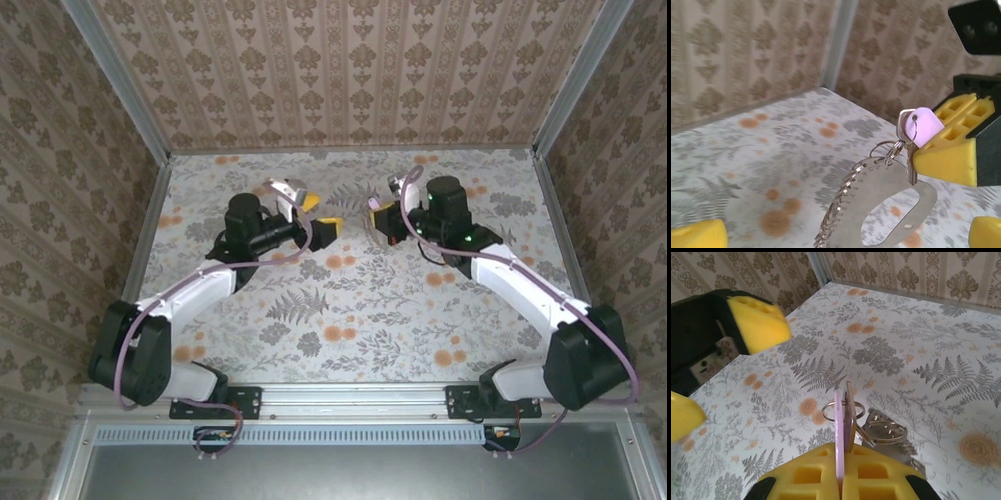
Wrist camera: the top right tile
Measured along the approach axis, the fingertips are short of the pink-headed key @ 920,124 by 2.9 inches.
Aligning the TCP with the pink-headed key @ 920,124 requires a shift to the right.
